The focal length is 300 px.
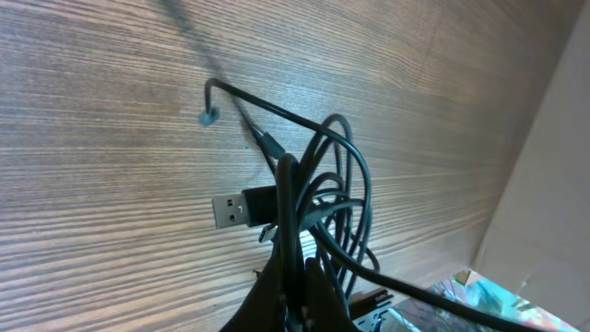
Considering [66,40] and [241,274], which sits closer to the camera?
[66,40]

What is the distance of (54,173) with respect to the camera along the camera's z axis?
0.647 feet

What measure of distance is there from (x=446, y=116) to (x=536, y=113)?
0.369m

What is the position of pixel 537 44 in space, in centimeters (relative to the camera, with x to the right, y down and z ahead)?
(44.0, -22.2, 53.7)

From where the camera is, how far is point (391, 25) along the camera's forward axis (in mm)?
322

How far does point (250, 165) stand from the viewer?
28.2 cm

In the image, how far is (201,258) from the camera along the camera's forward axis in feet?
0.944

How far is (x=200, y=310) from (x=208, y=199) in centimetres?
12.8

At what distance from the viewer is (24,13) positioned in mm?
164

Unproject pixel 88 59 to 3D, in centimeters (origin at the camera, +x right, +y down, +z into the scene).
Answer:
(-13.1, -6.8, 18.7)

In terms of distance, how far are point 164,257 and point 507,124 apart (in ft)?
2.110

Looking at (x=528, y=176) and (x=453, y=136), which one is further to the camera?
(x=528, y=176)

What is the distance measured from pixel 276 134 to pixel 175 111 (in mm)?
94

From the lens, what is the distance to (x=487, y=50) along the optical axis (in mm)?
448

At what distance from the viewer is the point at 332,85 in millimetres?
304

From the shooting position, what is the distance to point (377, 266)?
0.487 metres

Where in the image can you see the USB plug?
[233, 211]

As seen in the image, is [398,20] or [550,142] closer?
[398,20]
